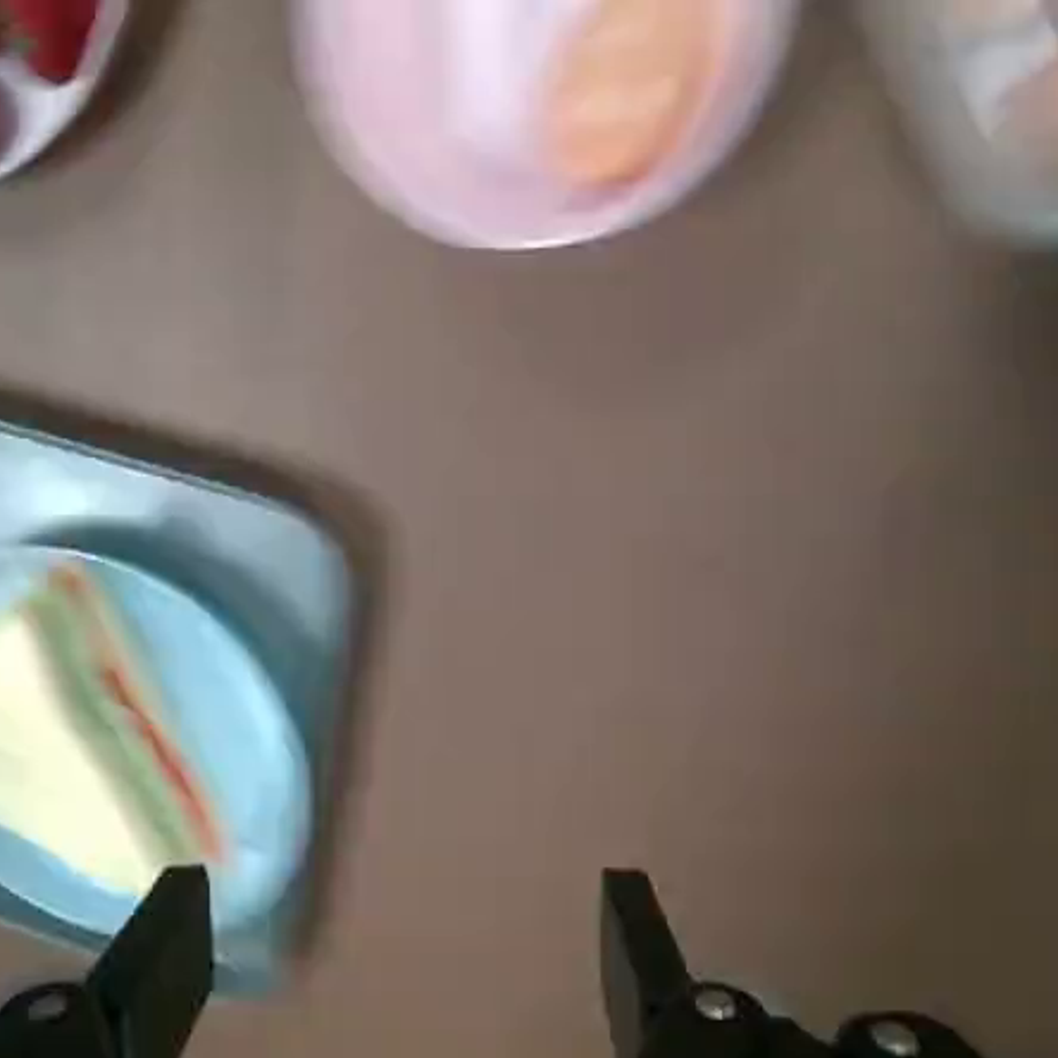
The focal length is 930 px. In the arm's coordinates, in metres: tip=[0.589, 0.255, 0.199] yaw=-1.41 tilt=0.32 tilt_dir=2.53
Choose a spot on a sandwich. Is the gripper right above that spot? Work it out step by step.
Sandwich: at (55, 739)
Where the gripper would land: (558, 549)
Error right in the image ≈ -0.168 m
Error up in the image ≈ -0.060 m
Image right, in the arm's axes = (cos(yaw), sin(yaw)) = (cos(-1.41), sin(-1.41)) = (0.160, -0.987)
Image up, in the arm's axes = (-sin(yaw), cos(yaw)) = (0.987, 0.160)
Move = error right × image right + error up × image up = -0.168 × (0.160, -0.987) + (-0.060) × (0.987, 0.160) = (-0.086, 0.156) m
New position = tip + move = (0.589, 0.255) + (-0.086, 0.156) = (0.503, 0.411) m
Length of the move = √((-0.086)² + 0.156²) = 0.178 m
Lined up (within 0.02 m)? 0.178 ≥ 0.02, so no
